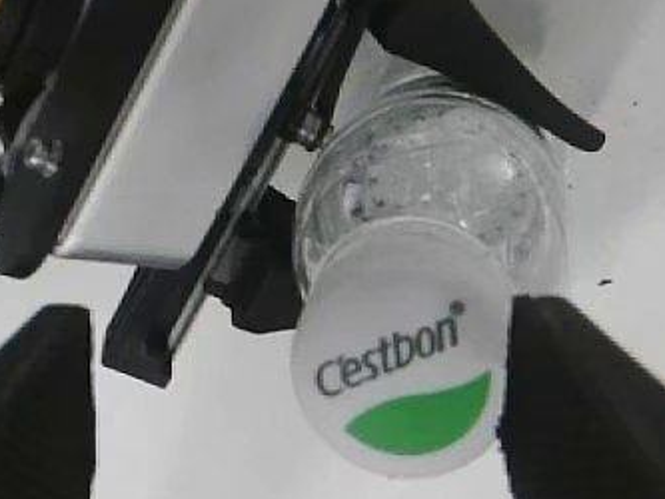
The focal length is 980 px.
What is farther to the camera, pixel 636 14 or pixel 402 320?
pixel 636 14

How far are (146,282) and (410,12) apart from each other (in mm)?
92

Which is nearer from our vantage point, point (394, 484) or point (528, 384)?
point (528, 384)

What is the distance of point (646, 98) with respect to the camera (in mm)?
295

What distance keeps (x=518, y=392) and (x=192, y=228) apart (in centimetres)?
6.3

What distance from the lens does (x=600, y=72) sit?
29.4 centimetres

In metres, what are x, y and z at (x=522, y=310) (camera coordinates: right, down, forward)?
(0.022, 0.007, 0.114)

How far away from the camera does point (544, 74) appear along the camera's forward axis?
297 mm

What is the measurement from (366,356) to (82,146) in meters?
0.054

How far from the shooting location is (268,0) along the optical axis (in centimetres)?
14.3

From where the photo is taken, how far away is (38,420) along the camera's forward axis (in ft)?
0.323

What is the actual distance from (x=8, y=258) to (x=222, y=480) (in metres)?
0.226

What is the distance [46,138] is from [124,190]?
18 millimetres

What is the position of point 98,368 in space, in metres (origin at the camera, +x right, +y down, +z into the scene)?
(-0.084, 0.042, 0.355)

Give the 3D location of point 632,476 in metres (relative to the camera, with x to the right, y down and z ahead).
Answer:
(0.025, 0.019, 0.084)

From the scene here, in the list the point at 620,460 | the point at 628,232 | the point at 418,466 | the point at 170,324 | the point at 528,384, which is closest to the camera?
the point at 620,460

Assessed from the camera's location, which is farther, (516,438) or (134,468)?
(134,468)

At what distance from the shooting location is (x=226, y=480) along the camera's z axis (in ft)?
1.200

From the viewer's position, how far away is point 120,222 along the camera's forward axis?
151 mm

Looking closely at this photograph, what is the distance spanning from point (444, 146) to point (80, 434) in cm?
10.5

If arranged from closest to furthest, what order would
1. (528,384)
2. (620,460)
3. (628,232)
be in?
(620,460) < (528,384) < (628,232)

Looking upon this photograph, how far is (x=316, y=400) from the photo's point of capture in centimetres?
13.3

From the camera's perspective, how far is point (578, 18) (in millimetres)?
289
